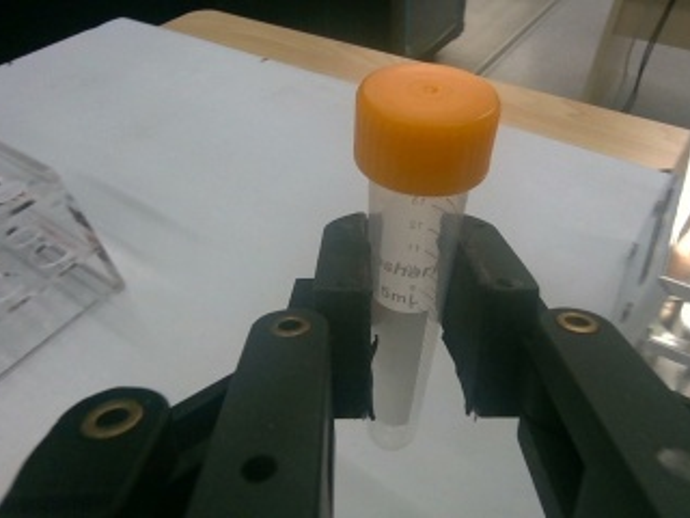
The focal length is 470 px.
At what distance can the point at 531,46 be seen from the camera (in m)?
1.960

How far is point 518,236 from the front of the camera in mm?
255

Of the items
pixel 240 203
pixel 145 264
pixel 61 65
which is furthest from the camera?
pixel 61 65

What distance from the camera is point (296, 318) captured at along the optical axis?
0.076 meters

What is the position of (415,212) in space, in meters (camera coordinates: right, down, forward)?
(0.011, -0.007, 0.074)

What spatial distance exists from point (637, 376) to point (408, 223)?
1.54 inches

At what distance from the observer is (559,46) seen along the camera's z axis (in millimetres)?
1949

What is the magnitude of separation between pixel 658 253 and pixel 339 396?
0.139 m

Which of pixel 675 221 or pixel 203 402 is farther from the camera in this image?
pixel 675 221

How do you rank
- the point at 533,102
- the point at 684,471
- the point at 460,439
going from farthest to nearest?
the point at 533,102 > the point at 460,439 > the point at 684,471

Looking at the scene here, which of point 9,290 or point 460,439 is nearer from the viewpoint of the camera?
point 460,439

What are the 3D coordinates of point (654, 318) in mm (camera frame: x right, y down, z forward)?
(106, 20, 154)

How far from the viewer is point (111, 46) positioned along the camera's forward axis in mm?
457

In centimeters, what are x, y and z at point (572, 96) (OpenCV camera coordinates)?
(83.6, -59.8, 166.7)

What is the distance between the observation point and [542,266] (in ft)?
0.789

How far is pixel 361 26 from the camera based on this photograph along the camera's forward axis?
1384 millimetres

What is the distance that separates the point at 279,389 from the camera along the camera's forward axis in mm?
61

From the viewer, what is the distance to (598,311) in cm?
21.8

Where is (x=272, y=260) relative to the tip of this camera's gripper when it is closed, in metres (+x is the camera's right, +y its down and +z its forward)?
(-0.054, -0.008, 0.144)

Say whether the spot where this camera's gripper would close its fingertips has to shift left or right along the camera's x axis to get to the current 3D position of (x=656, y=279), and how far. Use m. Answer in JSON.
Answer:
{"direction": "right", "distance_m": 0.087}

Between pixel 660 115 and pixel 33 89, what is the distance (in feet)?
5.958

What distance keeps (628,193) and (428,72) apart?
25.9 cm

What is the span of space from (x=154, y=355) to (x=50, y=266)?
6.1cm

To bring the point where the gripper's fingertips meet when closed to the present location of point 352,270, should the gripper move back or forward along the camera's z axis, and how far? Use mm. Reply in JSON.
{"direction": "back", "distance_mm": 30}

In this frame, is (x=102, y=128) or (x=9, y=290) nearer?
(x=9, y=290)

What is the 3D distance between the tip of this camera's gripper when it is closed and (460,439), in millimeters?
100

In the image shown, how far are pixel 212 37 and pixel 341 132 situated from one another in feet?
0.860
